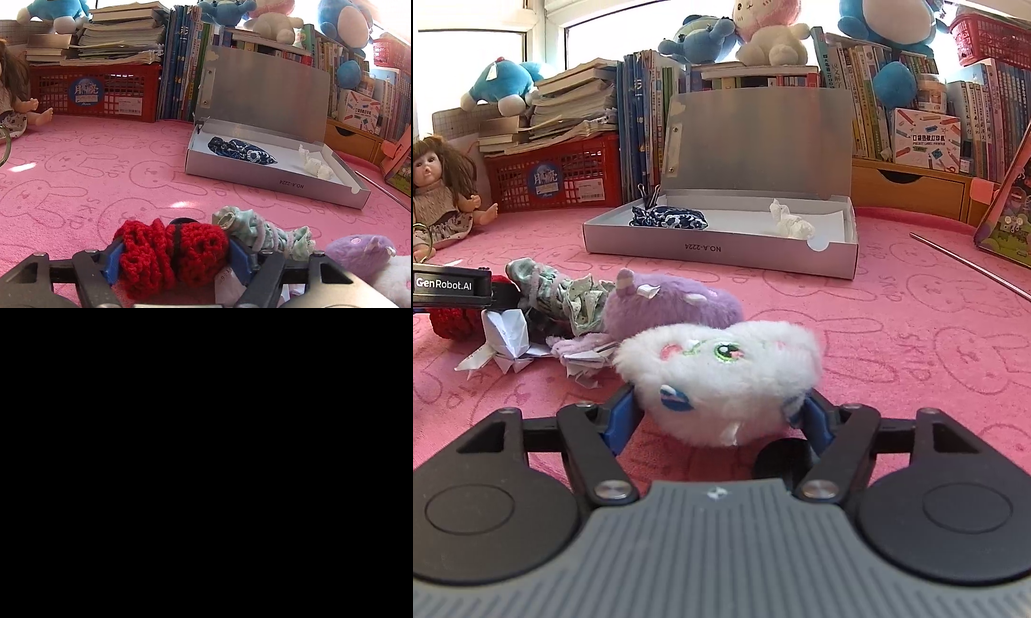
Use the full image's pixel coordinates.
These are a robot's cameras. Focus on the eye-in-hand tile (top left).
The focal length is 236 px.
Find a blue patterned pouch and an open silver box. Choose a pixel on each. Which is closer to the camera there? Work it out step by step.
Blue patterned pouch: pixel (242, 150), depth ≈ 34.1 cm
Open silver box: pixel (274, 186), depth ≈ 30.2 cm
Compare the depths: 30.2 < 34.1
Answer: open silver box
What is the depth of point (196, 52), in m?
0.48
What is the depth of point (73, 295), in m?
0.14
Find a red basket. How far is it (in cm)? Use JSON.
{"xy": [98, 91], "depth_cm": 52.3}
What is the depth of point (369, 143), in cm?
48.6
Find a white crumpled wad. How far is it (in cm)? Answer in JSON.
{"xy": [316, 168], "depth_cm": 35.8}
